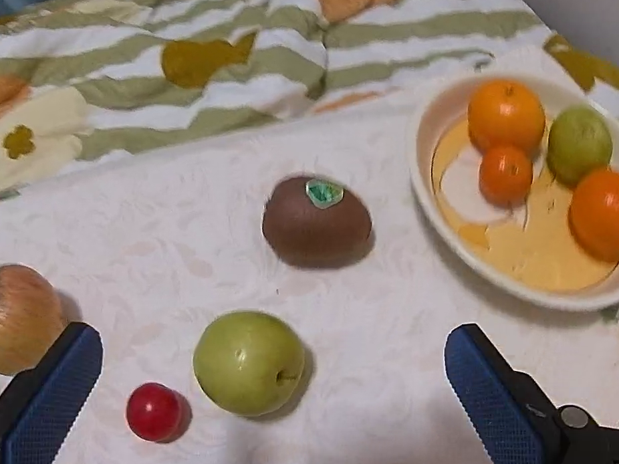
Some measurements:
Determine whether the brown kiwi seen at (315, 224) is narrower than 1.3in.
no
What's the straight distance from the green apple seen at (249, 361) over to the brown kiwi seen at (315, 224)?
The distance is about 3.3in.
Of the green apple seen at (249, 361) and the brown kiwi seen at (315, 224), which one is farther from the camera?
My answer is the brown kiwi.
